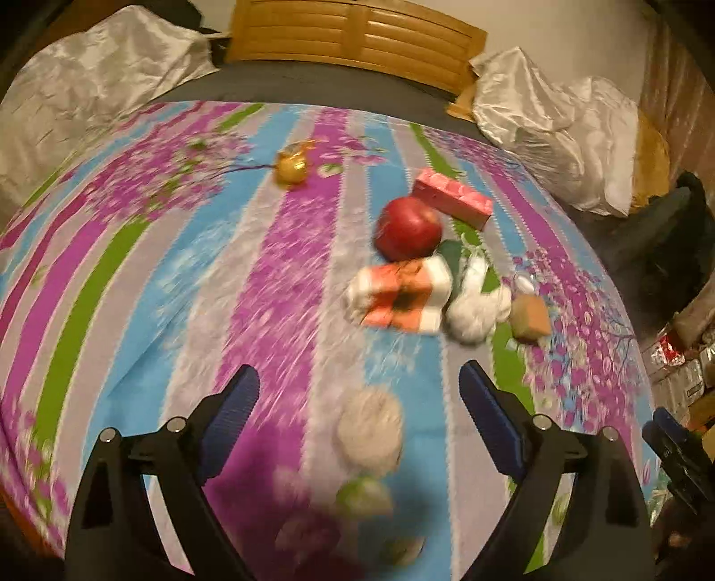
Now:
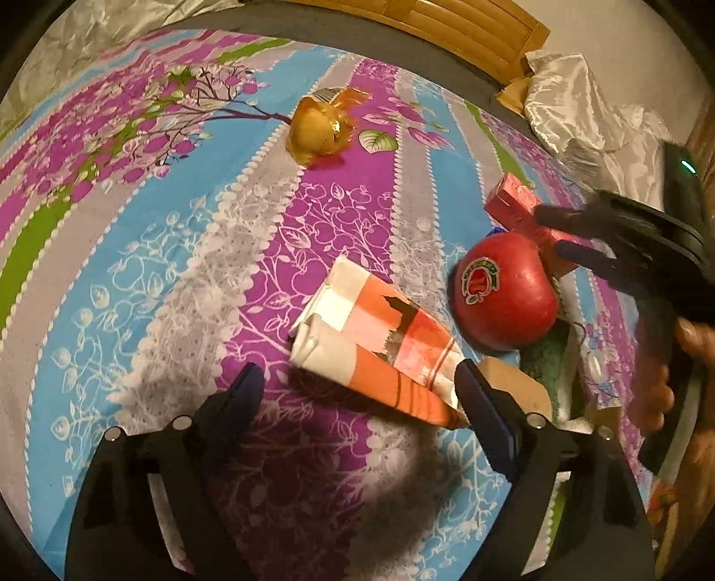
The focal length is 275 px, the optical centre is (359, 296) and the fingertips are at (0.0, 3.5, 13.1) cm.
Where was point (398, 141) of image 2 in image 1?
[344, 166]
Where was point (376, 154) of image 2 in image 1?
[328, 177]
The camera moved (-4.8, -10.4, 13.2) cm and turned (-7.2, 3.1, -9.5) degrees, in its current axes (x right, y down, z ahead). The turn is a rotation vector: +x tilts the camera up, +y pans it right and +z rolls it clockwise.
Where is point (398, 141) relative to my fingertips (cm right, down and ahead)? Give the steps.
In image 1: (344, 166)
Lens distortion: too large to triangulate
Depth ≈ 26.2 cm
Right of the camera ≈ 4.2 cm
Down from the camera ≈ -16.7 cm
Offset = (right, down, depth) - fingertips = (4.2, -16.7, 26.2) - (0.0, 3.5, 13.1) = (4.2, -20.2, 13.1) cm
Between the fingers? no
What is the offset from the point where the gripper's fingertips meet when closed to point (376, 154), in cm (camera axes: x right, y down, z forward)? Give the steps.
In image 1: (328, 177)
Lens distortion: too large to triangulate
Depth ≈ 23.3 cm
Right of the camera ≈ 1.6 cm
Down from the camera ≈ -13.2 cm
Offset = (right, down, depth) - fingertips = (1.6, -13.2, 23.3) - (0.0, 3.5, 13.1) = (1.6, -16.7, 10.2) cm
Between the fingers? no
